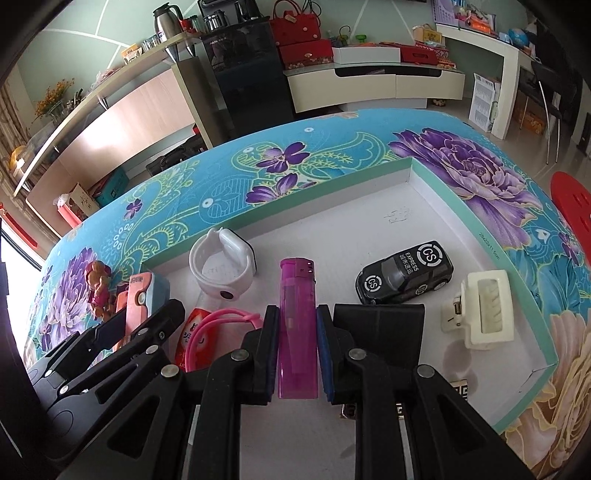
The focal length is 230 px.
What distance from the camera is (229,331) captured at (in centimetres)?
16.0

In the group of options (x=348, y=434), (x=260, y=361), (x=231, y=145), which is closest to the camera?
(x=260, y=361)

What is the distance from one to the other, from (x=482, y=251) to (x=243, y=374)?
18.7 cm

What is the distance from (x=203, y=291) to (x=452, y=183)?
26.3 centimetres

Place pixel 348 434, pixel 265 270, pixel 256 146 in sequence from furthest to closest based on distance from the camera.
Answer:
pixel 256 146
pixel 265 270
pixel 348 434

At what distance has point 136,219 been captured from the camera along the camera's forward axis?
0.272 m

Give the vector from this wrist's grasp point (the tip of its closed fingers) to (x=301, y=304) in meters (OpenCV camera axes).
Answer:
(0.002, -0.011, -0.017)

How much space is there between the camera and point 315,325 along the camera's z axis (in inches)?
4.25

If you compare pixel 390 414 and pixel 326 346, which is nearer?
pixel 390 414

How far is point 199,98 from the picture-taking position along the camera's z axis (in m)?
0.764

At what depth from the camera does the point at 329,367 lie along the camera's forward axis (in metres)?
0.072

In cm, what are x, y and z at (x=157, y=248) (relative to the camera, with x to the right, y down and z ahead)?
(-16.2, -0.7, 23.4)

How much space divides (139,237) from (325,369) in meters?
0.287

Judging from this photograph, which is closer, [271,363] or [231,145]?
[271,363]

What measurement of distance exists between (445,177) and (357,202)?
4.51 inches

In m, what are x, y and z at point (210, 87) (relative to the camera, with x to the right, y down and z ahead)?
(-0.509, -1.006, 1.027)

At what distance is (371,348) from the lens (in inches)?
4.33

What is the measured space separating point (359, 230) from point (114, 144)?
62.91 inches

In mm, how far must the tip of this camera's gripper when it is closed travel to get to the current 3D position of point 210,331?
69

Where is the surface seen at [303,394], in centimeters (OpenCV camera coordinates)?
(0.4, 6.7, 9.3)

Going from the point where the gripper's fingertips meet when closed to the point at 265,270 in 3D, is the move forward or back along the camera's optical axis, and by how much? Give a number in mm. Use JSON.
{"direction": "forward", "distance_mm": 56}

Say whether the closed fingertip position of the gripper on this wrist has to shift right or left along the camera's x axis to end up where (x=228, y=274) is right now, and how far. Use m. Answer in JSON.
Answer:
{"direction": "left", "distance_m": 0.053}

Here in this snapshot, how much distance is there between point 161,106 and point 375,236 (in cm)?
139.6

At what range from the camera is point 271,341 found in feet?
0.285

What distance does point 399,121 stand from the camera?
27.3 cm

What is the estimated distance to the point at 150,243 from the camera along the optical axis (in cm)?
24.0
